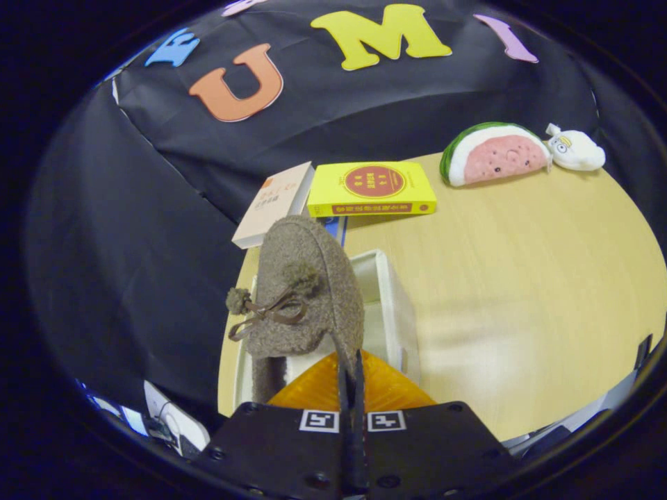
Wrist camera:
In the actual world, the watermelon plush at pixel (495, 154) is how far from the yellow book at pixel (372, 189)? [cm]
29.8
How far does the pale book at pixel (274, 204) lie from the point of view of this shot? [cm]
51.8
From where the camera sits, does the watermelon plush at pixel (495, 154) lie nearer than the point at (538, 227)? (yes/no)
No.
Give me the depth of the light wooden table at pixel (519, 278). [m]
0.269
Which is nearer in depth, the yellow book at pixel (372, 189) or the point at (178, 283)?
yellow book at pixel (372, 189)
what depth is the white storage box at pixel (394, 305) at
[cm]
20.1
